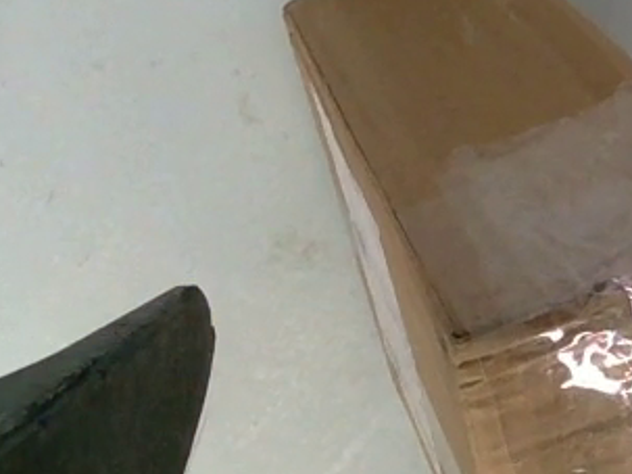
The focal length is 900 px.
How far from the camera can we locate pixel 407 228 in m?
0.188

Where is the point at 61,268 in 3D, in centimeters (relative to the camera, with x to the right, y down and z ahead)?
(-9.2, 1.1, 35.9)

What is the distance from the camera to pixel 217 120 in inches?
12.91

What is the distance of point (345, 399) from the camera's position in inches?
16.83

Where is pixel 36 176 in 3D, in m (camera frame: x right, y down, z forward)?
(-0.094, -0.021, 0.333)

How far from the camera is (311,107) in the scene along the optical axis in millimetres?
324

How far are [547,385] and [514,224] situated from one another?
3.3 centimetres

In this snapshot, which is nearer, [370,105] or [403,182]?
[403,182]

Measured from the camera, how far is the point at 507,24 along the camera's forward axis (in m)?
0.239

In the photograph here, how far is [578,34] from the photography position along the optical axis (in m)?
0.224

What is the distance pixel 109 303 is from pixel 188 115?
0.295 feet

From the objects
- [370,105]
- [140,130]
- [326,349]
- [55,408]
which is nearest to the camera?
[55,408]

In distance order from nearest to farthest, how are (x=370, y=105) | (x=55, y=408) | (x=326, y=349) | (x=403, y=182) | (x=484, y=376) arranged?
(x=55, y=408) → (x=484, y=376) → (x=403, y=182) → (x=370, y=105) → (x=326, y=349)

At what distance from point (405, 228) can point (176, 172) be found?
0.167 meters

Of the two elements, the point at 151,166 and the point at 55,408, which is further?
the point at 151,166

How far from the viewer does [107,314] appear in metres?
0.376

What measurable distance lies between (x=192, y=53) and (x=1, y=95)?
62 millimetres

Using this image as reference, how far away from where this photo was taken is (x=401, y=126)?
21.5 centimetres

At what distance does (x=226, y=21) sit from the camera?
0.305 meters

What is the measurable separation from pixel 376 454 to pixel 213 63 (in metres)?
0.229

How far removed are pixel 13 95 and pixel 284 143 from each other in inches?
3.54

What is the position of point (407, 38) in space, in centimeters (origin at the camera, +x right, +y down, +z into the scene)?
(2.6, -5.6, 24.9)

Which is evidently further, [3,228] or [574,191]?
[3,228]
